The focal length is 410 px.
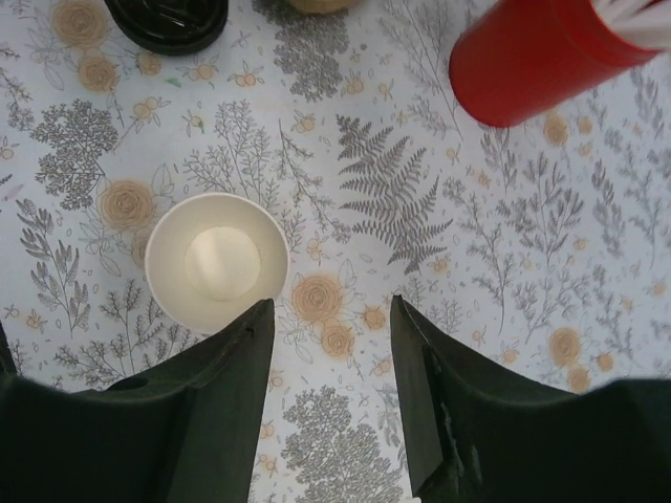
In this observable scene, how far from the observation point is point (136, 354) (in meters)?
0.326

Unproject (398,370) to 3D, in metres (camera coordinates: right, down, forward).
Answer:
(0.020, 0.037, 0.133)

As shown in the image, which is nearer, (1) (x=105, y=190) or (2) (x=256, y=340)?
(2) (x=256, y=340)

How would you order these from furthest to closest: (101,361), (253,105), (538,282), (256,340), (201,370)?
(538,282)
(253,105)
(101,361)
(256,340)
(201,370)

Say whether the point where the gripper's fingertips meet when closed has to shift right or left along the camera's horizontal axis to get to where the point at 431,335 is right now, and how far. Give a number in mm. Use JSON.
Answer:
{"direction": "right", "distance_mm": 26}

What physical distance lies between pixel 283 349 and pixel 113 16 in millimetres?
285

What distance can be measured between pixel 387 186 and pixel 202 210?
0.173 metres

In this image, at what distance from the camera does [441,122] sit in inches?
15.43

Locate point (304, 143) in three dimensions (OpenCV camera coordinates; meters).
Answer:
(-0.027, -0.099, 0.360)

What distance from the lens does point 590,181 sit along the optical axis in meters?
0.432

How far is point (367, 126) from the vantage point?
374mm

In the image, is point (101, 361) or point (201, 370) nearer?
point (201, 370)

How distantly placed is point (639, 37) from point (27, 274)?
1.510 ft

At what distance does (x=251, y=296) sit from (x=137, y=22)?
219 millimetres

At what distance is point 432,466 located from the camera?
8.6cm

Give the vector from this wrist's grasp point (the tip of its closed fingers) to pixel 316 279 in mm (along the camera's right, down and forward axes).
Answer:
(-16, 1, 212)

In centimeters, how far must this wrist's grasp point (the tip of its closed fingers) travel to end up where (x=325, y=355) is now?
22.4

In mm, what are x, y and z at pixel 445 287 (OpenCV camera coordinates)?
(103, 30, 390)

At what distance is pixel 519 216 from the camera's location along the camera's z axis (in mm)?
411

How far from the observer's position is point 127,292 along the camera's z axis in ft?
1.065

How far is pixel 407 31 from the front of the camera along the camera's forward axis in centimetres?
38.5

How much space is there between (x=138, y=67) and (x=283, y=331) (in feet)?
0.808

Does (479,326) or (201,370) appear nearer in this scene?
(201,370)

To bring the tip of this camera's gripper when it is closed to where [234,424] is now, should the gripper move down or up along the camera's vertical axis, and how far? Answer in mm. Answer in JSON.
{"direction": "down", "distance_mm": 19}

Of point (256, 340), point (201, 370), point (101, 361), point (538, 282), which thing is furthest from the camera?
point (538, 282)

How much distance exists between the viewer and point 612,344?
43.6 cm

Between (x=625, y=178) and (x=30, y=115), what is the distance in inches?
22.19
